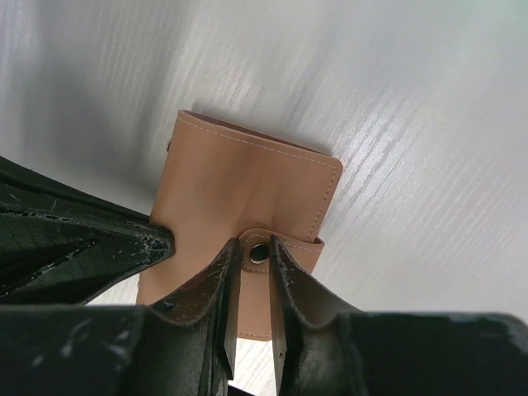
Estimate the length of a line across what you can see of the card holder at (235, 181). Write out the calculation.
Physical size ≈ 8.1 cm
Edges: (153, 206), (318, 253)
Size in pixels = √((318 - 153)² + (253 - 206)²) = 172 px
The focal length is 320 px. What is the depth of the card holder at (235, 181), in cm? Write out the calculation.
Depth = focal length × physical size / size in pixels = 320 × 8.1 / 172 = 15.1 cm
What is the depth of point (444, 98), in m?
0.14
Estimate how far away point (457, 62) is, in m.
0.14
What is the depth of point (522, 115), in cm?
14.2
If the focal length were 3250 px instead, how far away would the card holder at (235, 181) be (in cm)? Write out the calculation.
Depth = focal length × physical size / size in pixels = 3250 × 8.1 / 172 = 153.1 cm
